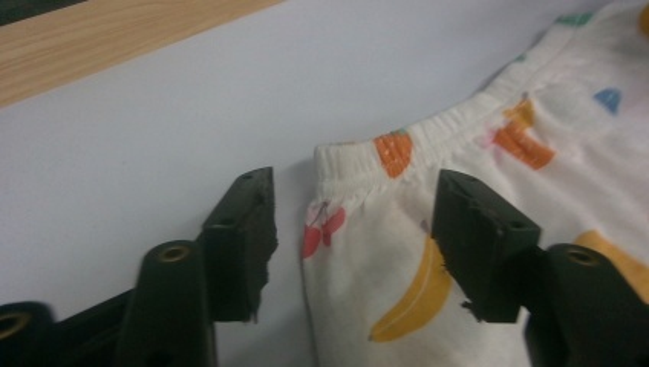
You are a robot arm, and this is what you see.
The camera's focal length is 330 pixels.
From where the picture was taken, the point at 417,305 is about 11.3 centimeters away.
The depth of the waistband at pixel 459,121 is 14.6 centimeters.
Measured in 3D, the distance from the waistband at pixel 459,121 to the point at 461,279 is 8.5 centimeters.
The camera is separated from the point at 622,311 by 5.1 centimeters.
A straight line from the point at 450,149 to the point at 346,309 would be 7.6 centimeters long.
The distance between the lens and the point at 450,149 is 13.7 centimeters.
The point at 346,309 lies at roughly 11.2 centimeters from the camera.
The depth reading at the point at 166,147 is 14.2 centimeters.
